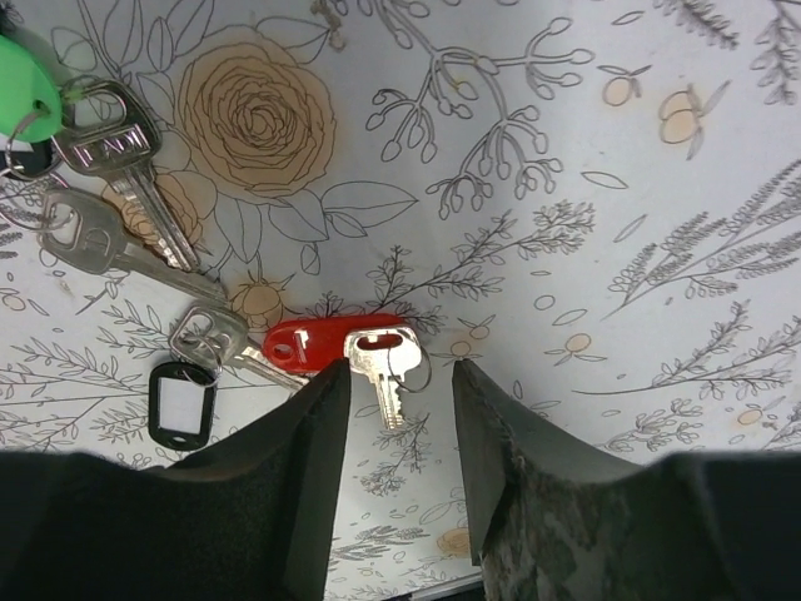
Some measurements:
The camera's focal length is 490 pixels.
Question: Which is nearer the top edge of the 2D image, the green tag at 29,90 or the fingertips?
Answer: The green tag at 29,90 is closer to the top edge than the fingertips.

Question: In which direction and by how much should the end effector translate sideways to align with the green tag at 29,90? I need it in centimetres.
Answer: To line the gripper up with the green tag at 29,90, it needs to move 8.2 centimetres left.

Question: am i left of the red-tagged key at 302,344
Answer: No

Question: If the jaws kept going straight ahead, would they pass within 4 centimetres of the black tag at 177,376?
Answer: No

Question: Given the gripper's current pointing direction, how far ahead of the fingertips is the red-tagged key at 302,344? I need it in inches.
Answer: Moving straight along its axis, the tool tip reaches the level of the red-tagged key at 302,344 after 0.4 inches.

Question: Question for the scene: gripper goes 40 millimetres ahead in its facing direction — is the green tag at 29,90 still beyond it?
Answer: No

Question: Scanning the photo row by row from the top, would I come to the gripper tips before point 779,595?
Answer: Yes.

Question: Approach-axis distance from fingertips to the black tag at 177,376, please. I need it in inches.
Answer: The remaining forward travel before the fingers are even with the black tag at 177,376 is 0.2 inches.

